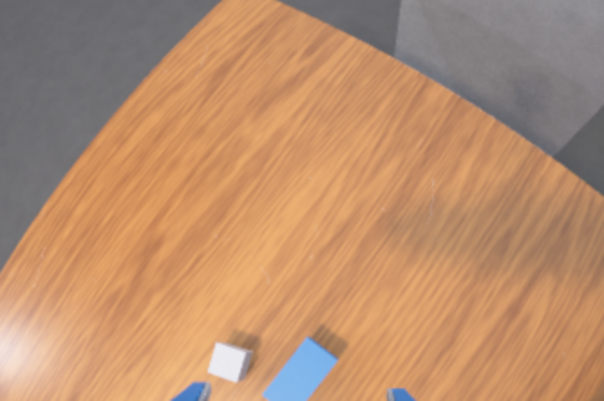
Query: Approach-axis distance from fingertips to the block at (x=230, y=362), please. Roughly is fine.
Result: 8 inches.
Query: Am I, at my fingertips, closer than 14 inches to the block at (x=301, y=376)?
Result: Yes.
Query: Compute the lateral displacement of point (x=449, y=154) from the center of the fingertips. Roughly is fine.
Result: Right: 6 inches.
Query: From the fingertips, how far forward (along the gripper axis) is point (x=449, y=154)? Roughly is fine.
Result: 13 inches.
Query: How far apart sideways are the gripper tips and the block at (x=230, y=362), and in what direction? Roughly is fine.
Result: Left: 3 inches.
